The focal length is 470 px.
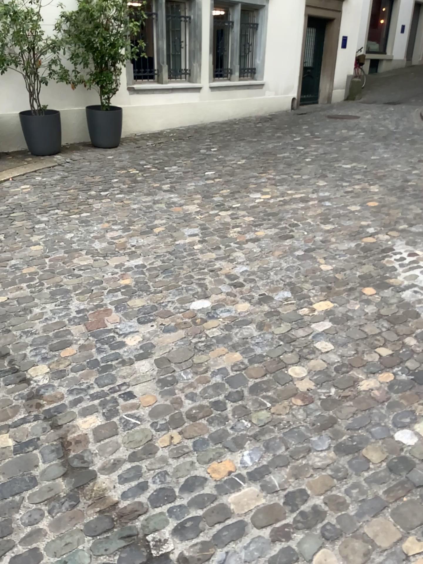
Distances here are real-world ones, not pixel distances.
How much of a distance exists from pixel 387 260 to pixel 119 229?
2.16m

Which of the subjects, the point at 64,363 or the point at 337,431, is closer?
the point at 337,431

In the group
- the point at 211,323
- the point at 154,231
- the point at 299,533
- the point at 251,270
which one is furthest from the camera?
the point at 154,231

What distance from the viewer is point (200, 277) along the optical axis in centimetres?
322

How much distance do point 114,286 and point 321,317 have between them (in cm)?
135

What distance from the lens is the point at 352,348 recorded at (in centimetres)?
249

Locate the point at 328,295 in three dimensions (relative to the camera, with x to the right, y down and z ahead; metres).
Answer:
(0.75, 0.12, 2.99)

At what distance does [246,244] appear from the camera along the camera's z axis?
3730 mm

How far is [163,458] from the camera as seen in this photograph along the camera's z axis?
1.86 m

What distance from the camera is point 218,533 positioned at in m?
1.54

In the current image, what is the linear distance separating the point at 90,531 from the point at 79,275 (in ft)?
6.46

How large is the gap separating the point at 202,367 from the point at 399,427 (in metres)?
0.94

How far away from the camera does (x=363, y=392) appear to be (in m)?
2.17

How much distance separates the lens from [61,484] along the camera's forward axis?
1745 mm

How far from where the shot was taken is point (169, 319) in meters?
2.75

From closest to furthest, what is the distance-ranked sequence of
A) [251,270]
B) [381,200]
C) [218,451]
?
[218,451]
[251,270]
[381,200]

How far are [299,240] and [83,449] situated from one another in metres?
2.49

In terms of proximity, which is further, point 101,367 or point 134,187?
point 134,187

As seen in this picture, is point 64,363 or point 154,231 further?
point 154,231

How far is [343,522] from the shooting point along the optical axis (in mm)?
1591

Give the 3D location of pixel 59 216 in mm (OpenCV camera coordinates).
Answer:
(-1370, -543, 4238)

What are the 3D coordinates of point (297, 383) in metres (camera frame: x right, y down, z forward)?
(0.42, 0.52, 2.25)

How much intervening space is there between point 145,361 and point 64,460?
677mm
